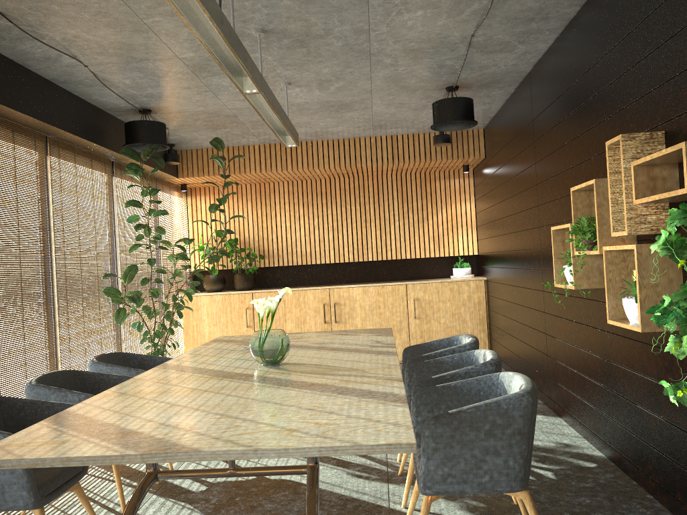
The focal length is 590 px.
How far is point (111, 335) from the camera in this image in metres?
7.32

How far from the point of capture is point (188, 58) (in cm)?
522

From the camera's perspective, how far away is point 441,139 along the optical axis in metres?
8.31

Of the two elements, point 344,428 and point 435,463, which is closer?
point 344,428

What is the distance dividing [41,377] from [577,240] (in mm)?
3905

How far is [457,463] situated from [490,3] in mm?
3214

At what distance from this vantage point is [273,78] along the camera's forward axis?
589 cm

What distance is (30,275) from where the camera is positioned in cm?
550

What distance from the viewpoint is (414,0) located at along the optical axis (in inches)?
170

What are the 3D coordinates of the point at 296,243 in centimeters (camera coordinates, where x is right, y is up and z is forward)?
(-79, 23, 1009)

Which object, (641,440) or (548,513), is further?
(641,440)

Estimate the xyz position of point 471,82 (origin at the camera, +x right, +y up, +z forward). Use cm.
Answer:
(139, 189, 642)

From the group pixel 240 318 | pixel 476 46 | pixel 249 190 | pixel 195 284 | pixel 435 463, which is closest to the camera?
pixel 435 463

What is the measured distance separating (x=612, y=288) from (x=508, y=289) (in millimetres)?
4040

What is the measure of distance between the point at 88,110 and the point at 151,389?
154 inches

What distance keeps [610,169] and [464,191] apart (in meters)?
6.55

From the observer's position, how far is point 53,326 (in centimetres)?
583

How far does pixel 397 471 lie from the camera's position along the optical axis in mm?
4583

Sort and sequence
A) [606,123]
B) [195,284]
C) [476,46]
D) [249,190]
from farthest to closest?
1. [249,190]
2. [195,284]
3. [476,46]
4. [606,123]

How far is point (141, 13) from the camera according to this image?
14.0ft

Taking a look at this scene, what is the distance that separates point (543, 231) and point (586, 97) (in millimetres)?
1706

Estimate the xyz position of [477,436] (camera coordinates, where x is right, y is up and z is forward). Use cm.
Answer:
(67, -89, 297)

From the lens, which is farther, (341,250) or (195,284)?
(341,250)
